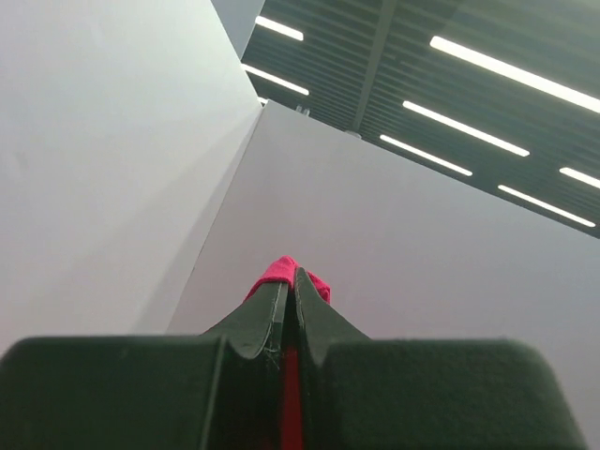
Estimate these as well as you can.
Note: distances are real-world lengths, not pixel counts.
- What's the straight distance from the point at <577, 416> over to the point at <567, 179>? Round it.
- ~297 centimeters
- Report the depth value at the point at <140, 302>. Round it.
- ~69 centimeters
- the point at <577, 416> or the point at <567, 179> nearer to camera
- the point at <577, 416>
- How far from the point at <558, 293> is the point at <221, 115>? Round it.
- ~86 centimeters
